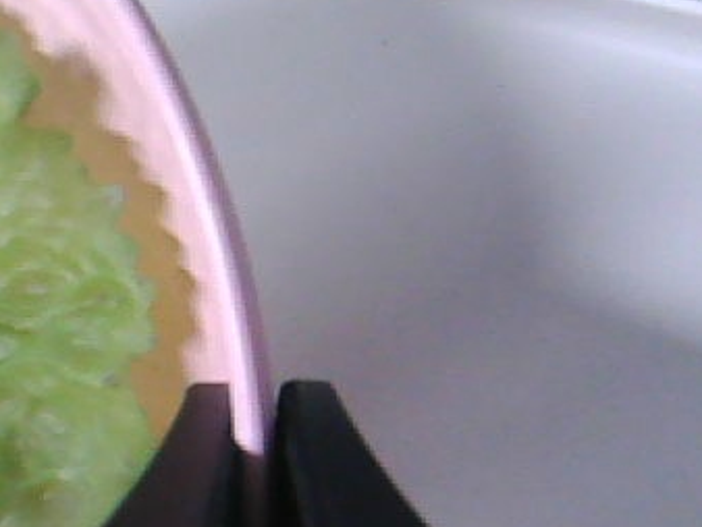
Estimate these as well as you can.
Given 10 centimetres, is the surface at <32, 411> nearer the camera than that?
No.

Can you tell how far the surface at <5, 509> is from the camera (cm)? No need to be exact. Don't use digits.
Thirteen centimetres.

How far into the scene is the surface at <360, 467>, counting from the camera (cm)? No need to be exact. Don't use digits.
Ten centimetres.

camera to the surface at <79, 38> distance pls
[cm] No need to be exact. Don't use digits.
Thirteen centimetres.

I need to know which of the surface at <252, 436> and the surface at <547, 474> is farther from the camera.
The surface at <547, 474>.

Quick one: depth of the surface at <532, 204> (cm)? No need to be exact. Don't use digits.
Twenty-three centimetres.

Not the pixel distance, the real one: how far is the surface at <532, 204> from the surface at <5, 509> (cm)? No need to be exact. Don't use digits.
Fourteen centimetres.

